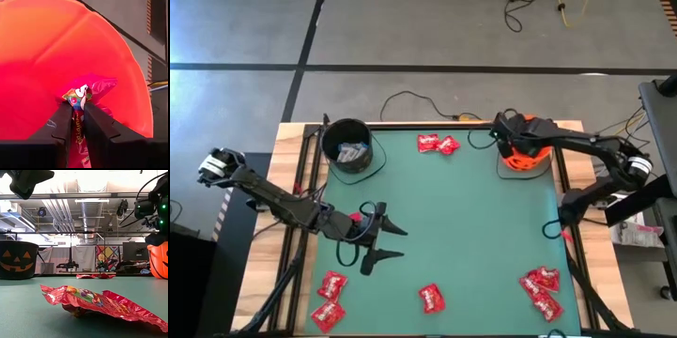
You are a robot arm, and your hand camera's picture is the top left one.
From the camera's viewpoint, the closer of pixel (x=164, y=16) and the red packet at (x=86, y=91) is the red packet at (x=86, y=91).
The range from the camera to pixel (x=125, y=70) is 15.0 cm.
Measured in 3D, the distance from pixel (x=55, y=42) to the red packet at (x=86, y=91) is 5.3 cm.
Between pixel (x=144, y=9) and pixel (x=55, y=42), the one that lies farther from the camera is pixel (x=144, y=9).
